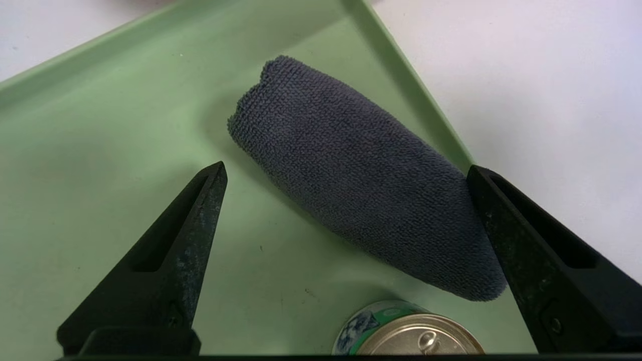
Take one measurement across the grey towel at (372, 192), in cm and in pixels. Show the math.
Actual size ≈ 5.2 cm
Edge pixels: (341, 236), (415, 135)
Apparent size = √((415 - 341)² + (236 - 135)²) = 125 px
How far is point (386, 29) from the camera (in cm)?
17.9
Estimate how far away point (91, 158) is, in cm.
15.0
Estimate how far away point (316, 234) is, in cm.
16.4
